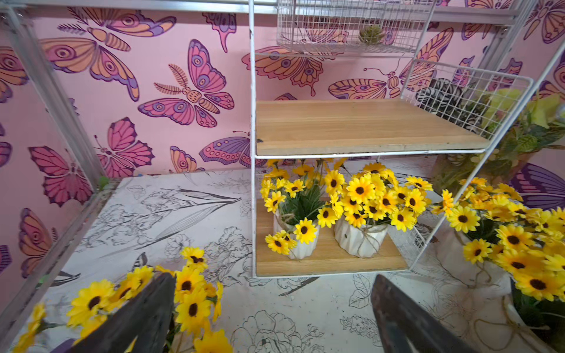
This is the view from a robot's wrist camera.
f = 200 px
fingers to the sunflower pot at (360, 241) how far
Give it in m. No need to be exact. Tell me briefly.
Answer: approx 0.33 m
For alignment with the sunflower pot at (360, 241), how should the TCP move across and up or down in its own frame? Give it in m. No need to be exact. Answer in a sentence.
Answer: Move 0.16 m right and 0.19 m down.
